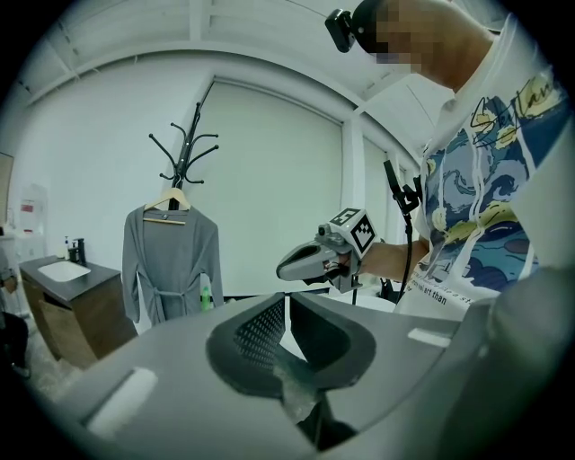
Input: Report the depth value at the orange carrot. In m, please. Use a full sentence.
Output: I can't spot any orange carrot.
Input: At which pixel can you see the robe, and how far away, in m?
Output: (171, 261), 0.47 m
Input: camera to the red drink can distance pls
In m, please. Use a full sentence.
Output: I don't see a red drink can.
